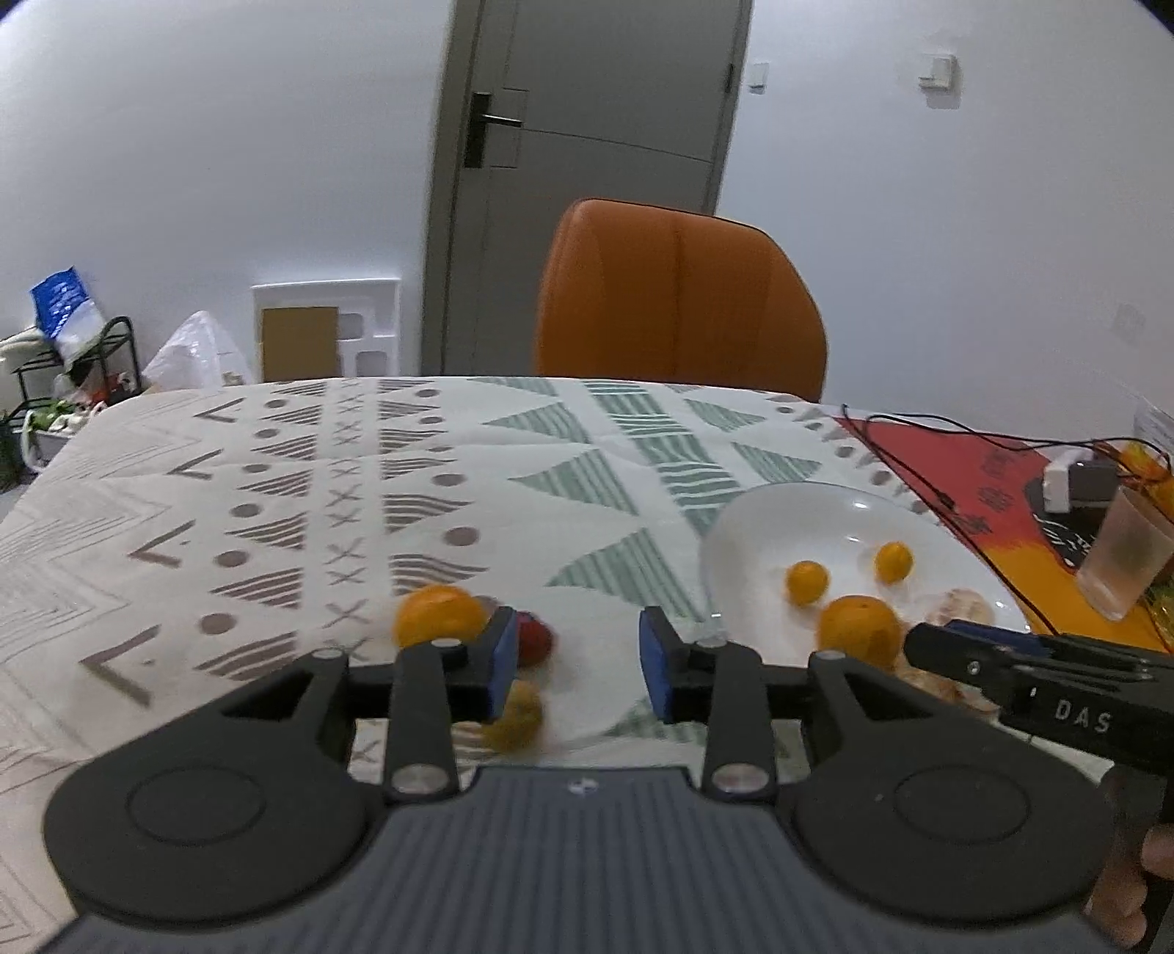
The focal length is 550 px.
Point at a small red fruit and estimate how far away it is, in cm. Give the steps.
Location: (536, 641)
Endpoints: (535, 617), (535, 665)
Apparent span = 665 - 617 = 48 px
Physical span ≈ 2.1 cm
Depth = focal length × physical span / apparent span = 550 × 2.1 / 48 = 24.1 cm
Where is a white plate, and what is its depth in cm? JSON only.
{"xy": [780, 525], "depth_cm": 30.4}
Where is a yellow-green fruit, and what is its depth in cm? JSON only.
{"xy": [519, 723], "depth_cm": 18.7}
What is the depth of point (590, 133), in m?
1.380
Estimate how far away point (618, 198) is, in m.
1.517
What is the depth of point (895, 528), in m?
0.312
